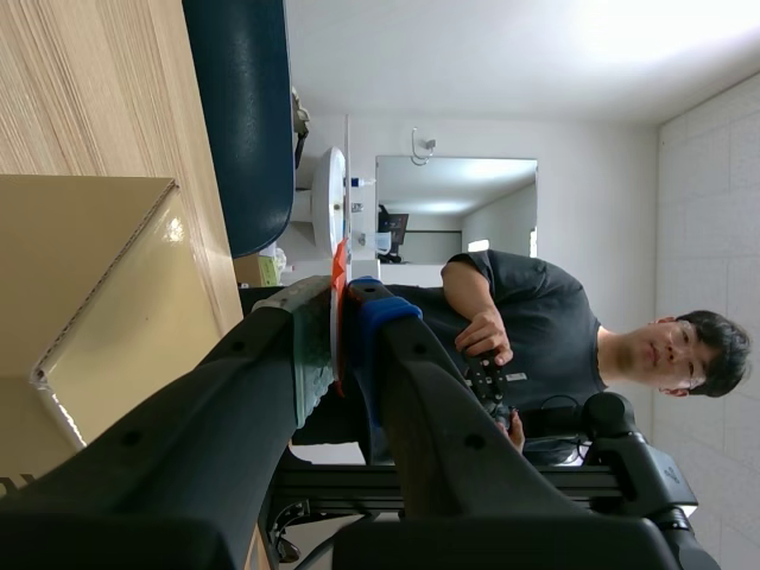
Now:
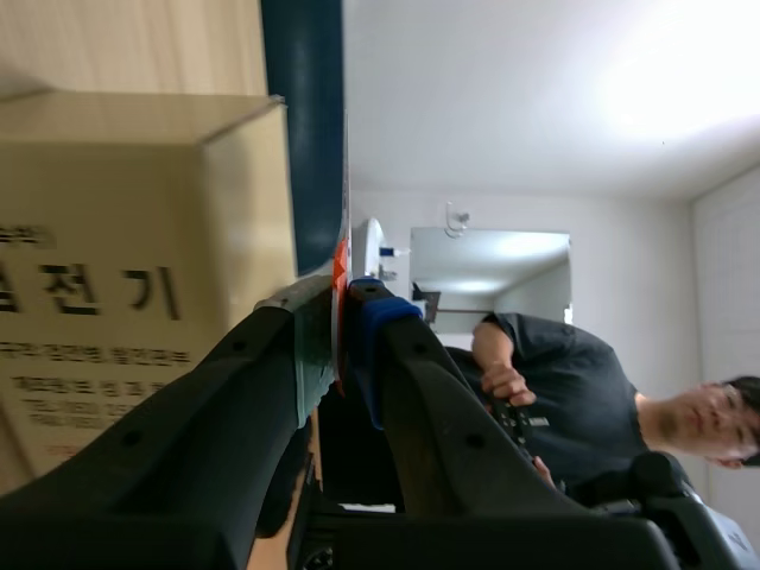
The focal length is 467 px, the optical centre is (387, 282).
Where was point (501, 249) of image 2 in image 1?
[468, 172]
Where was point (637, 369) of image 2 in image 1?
[597, 296]
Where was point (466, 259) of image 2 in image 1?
[432, 182]
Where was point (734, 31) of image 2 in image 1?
out of view
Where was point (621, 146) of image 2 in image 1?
[593, 69]
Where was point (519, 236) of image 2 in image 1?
[486, 163]
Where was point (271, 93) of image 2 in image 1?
[198, 57]
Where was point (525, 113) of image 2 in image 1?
[494, 34]
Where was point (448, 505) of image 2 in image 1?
on the gripper
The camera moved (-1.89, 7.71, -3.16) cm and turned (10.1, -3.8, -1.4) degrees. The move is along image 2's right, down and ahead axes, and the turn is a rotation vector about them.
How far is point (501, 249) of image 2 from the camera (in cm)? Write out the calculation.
In image 1: (468, 172)
Lens distortion: small
Without the rotation = (468, 172) rotated by (-10.1, 3.8, 1.4) degrees = (500, 258)
Disparity in y = 258 - 249 = 9 px, too small to triangulate
Estimated depth ≈ 291.9 cm
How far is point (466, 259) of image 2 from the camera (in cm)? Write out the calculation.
In image 1: (432, 182)
Lens distortion: small
Without the rotation = (432, 182) rotated by (-10.1, 3.8, 1.4) degrees = (464, 267)
Disparity in y = 267 - 259 = 8 px, too small to triangulate
Estimated depth ≈ 297.9 cm
